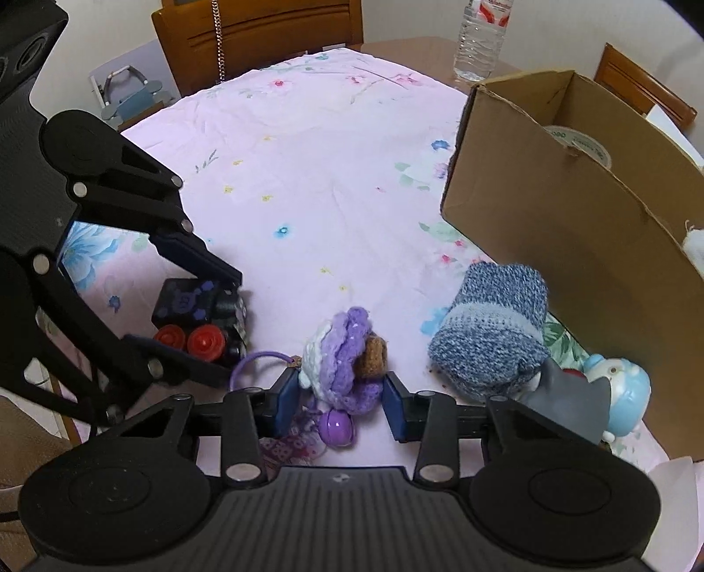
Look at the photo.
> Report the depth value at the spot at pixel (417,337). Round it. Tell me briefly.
The depth of the spot at pixel (417,337) is 0.18 m.
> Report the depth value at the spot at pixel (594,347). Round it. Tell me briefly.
The depth of the spot at pixel (594,347) is 0.16 m.
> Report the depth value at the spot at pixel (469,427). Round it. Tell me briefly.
The depth of the spot at pixel (469,427) is 0.09 m.
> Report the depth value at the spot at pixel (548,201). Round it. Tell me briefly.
The depth of the spot at pixel (548,201) is 0.14 m.
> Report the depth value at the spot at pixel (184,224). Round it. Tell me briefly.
The depth of the spot at pixel (184,224) is 0.15 m.
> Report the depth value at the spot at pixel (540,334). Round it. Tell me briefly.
The depth of the spot at pixel (540,334) is 0.14 m.
